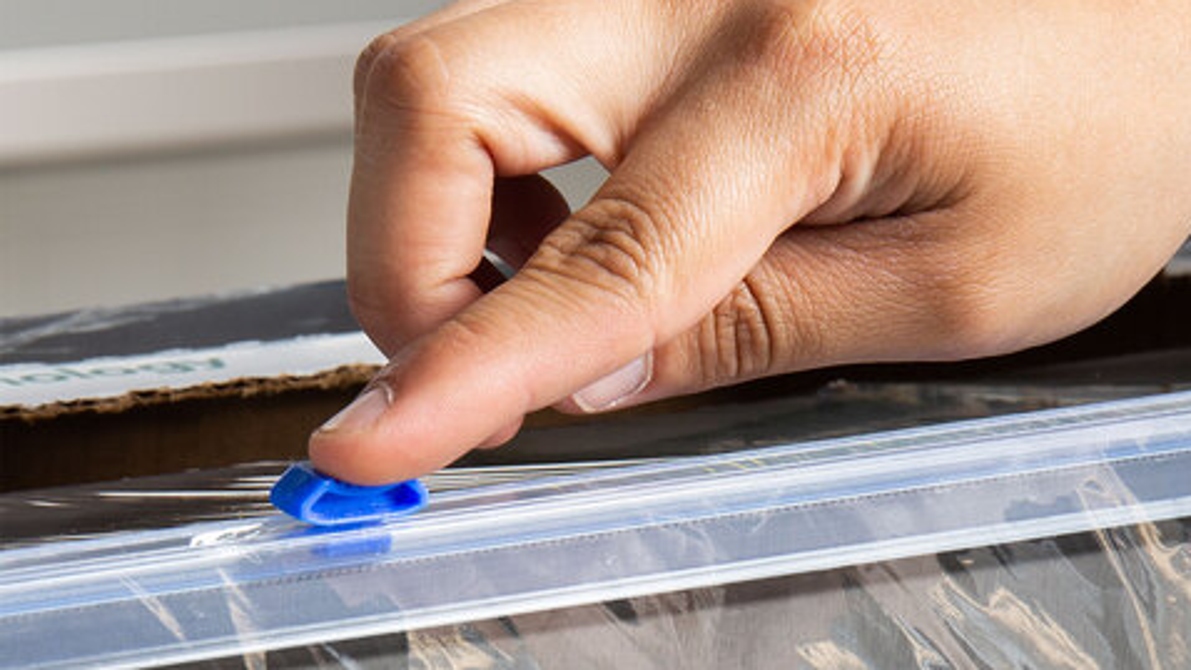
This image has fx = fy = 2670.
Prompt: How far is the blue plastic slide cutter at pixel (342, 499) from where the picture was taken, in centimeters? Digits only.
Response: 38.0

